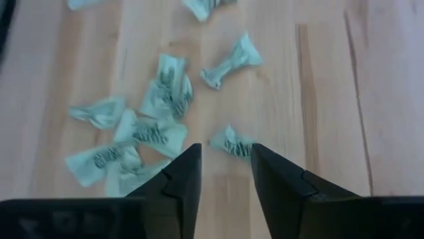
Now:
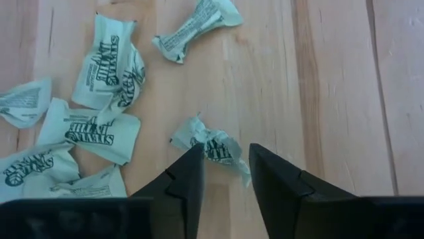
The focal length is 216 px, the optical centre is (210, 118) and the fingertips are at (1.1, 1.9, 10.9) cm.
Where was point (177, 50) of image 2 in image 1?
[216, 79]
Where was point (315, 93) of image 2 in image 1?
[313, 112]
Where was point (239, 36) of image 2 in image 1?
[259, 72]
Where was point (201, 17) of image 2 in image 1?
[234, 58]
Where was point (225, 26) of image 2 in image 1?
[250, 65]
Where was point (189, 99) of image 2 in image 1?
[223, 114]
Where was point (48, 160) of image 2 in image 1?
[120, 153]
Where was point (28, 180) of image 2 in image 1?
[108, 165]
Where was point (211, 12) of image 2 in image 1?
[241, 55]
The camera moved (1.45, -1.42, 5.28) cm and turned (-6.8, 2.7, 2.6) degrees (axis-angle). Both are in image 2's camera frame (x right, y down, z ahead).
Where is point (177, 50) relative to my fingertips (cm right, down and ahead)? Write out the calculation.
Same point in image 1: (216, 79)
Lens distortion: small
Without the rotation = (216, 79) rotated by (6.8, -2.7, -2.6) degrees = (203, 52)
Parallax in x = 203 - 177 = 26 px
Pixels from centre = 203 - 210 = -7 px
Depth = (focal length * move right - pixels from centre * move ahead) / parallax = (216 * 1.45 - (-7) * 5.28) / 26 = (313.2 - (-36.96)) / 26 = 350.16 / 26 = 13.5 cm
Right of the camera = (x - centre x) * depth / focal length = (177 - 210) * 13.5 / 216 = -2.1 cm
Down from the camera = (y - centre y) * depth / focal length = (50 - 118) * 13.5 / 216 = -4.2 cm
Offset = (right, down, depth) - fingertips = (-2.1, -4.2, 13.5) - (1.1, 1.9, 10.9) = (-3.2, -6.1, 2.6) cm
Between the fingers? no
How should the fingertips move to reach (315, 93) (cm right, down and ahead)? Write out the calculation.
Same point in image 1: (313, 112)
Lens distortion: small
Without the rotation = (313, 112) rotated by (6.8, -2.7, -2.6) degrees = (301, 82)
Parallax in x = 301 - 315 = -14 px
Pixels from centre = 301 - 210 = 91 px
Depth = (focal length * move right - pixels from centre * move ahead) / parallax = (216 * 1.45 - 91 * 5.28) / (-14) = (313.2 - 480.48) / (-14) = -167.28 / (-14) = 11.9 cm
Right of the camera = (x - centre x) * depth / focal length = (315 - 210) * 11.9 / 216 = 5.8 cm
Down from the camera = (y - centre y) * depth / focal length = (93 - 118) * 11.9 / 216 = -1.4 cm
Offset = (right, down, depth) - fingertips = (5.8, -1.4, 11.9) - (1.1, 1.9, 10.9) = (4.7, -3.3, 1.0) cm
Between the fingers? no
